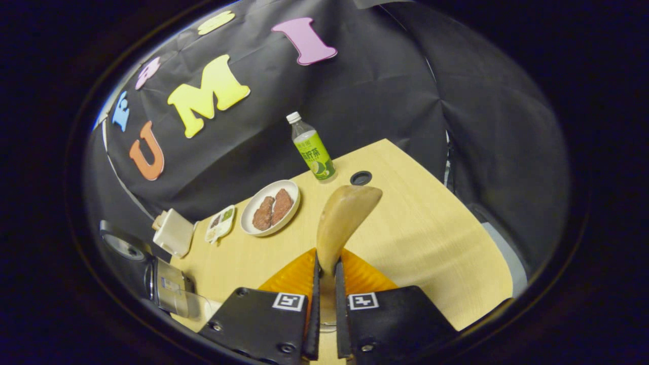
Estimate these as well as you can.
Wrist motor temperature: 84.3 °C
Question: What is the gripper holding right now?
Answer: It is holding a pale wooden object with a smooth, curved end.

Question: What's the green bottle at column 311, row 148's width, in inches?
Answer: about 2.5 inches

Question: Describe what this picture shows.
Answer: A wrist-camera view looks over a light wooden table set with food and a drink, in front of a black backdrop decorated with colorful letters.

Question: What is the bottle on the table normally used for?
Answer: It is used to hold a drink.

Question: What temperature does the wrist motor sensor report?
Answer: The wrist motor sensor reports 84.3 °C.

